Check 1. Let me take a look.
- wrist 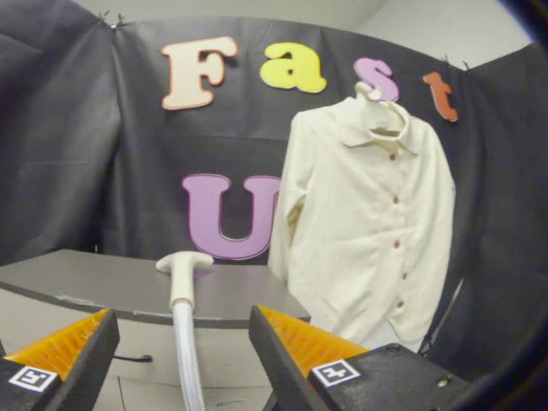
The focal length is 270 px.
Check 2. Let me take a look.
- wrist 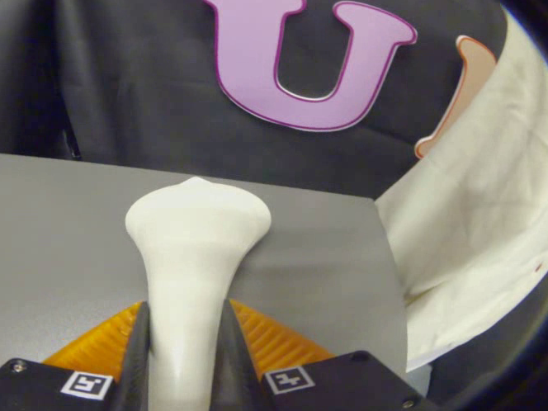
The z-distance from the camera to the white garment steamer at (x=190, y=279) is one hundred fifty-two millimetres.
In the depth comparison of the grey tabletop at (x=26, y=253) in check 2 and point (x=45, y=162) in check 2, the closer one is the grey tabletop at (x=26, y=253) in check 2.
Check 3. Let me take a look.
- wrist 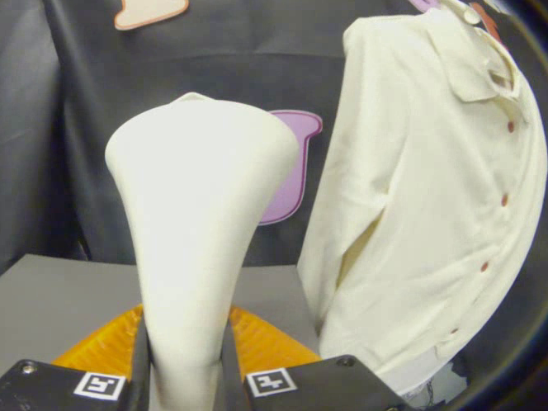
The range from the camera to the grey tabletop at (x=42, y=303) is two hundred sixty-one millimetres.
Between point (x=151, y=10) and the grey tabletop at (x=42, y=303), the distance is six hundred fifty-seven millimetres.
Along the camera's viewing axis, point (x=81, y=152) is four hundred forty-seven millimetres out.
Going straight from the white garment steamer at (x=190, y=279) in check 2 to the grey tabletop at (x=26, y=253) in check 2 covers one hundred fifty-eight millimetres.
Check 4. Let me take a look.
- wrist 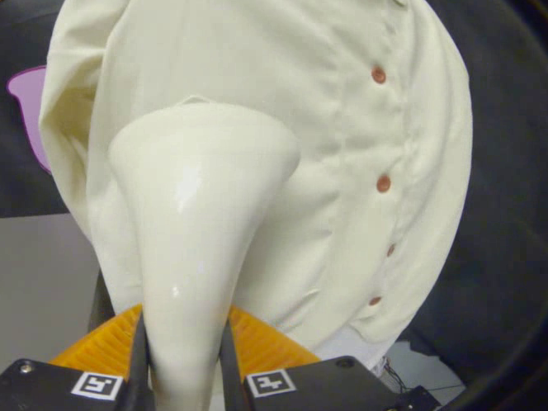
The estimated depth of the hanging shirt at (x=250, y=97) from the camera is one hundred fifty-six millimetres.
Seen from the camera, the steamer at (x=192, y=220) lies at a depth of one hundred seven millimetres.
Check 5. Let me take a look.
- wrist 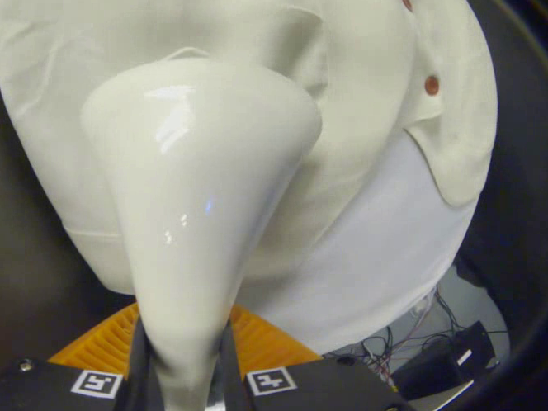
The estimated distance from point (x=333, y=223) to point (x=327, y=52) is one hundred twenty-eight millimetres.
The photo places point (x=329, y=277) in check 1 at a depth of four hundred eighty-seven millimetres.
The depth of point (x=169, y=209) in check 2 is one hundred eighty-eight millimetres.
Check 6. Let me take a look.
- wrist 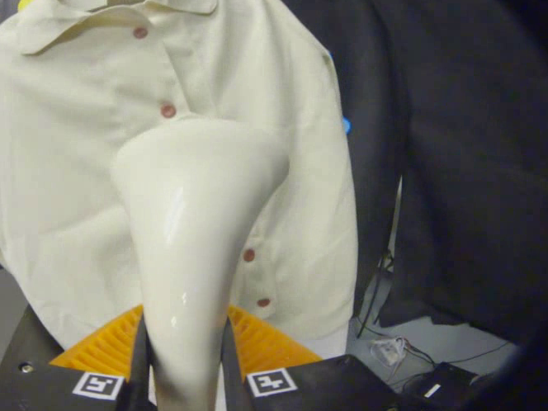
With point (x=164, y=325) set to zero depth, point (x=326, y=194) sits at two hundred nine millimetres.
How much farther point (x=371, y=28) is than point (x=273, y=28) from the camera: four hundred ten millimetres.
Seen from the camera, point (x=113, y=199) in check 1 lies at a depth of six hundred ninety-three millimetres.
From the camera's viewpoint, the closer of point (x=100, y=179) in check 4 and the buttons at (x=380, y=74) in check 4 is point (x=100, y=179) in check 4.
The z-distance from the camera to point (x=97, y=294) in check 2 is one hundred fifty-seven millimetres.
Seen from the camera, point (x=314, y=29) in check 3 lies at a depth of four hundred forty-five millimetres.
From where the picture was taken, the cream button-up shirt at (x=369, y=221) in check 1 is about five hundred fourteen millimetres away.
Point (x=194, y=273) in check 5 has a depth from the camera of one hundred one millimetres.
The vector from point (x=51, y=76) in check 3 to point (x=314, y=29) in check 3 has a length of five hundred sixty millimetres.
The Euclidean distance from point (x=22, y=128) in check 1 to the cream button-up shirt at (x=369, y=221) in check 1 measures eight hundred sixty millimetres.
